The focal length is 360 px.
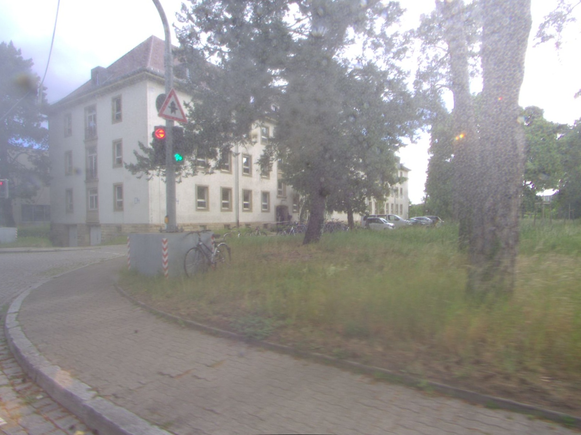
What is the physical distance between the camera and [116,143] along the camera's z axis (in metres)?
30.0

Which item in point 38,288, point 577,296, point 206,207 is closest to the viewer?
point 577,296

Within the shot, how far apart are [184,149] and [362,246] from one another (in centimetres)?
683

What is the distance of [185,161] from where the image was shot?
27.7ft

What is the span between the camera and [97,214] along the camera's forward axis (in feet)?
104

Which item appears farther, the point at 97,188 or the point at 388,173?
the point at 97,188

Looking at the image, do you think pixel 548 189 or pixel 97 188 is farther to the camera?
pixel 97 188

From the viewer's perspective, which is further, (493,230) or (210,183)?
(210,183)

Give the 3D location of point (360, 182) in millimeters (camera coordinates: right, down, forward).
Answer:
(5479, -2614, 27794)

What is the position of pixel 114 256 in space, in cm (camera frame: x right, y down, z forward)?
(-656, 142, 1336)

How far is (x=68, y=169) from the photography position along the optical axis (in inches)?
1370

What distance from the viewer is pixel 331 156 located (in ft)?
42.9

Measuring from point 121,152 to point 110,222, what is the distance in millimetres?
5762

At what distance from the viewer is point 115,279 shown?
8292 mm

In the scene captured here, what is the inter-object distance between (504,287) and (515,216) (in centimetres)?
87

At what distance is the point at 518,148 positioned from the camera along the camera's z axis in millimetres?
4186

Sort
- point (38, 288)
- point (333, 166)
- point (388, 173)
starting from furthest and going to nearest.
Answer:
point (388, 173), point (333, 166), point (38, 288)

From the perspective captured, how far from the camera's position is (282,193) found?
1650 inches

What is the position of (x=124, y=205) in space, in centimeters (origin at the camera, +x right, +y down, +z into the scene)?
(-1355, -92, 2921)

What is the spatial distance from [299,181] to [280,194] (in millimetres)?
14329

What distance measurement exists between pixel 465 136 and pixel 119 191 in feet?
94.3

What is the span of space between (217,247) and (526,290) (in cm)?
637

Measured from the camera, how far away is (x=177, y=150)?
8424 millimetres
